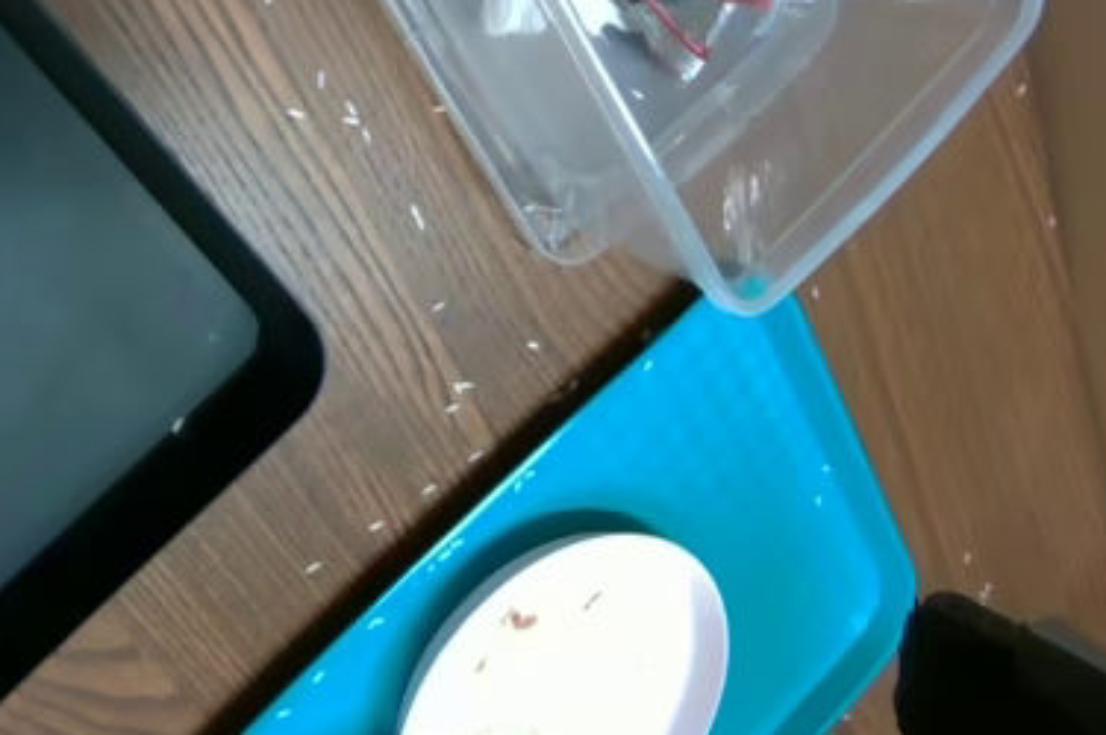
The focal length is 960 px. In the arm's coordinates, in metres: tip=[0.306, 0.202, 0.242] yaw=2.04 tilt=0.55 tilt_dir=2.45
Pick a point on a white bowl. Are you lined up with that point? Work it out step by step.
White bowl: at (572, 668)
Where the gripper would land: (66, 226)
Error right in the picture ≈ 0.207 m
Error up in the picture ≈ -0.231 m
Picture right, in the arm's axes = (cos(yaw), sin(yaw)) = (cos(2.04), sin(2.04)) = (-0.452, 0.892)
Picture up, in the arm's axes = (-sin(yaw), cos(yaw)) = (-0.892, -0.452)
Move = error right × picture right + error up × picture up = 0.207 × (-0.452, 0.892) + (-0.231) × (-0.892, -0.452) = (0.112, 0.289) m
Target = tip + move = (0.306, 0.202) + (0.112, 0.289) = (0.418, 0.491) m
Distance to move = √(0.112² + 0.289²) = 0.310 m
Lined up (within 0.02 m)? 0.310 ≥ 0.02, so no
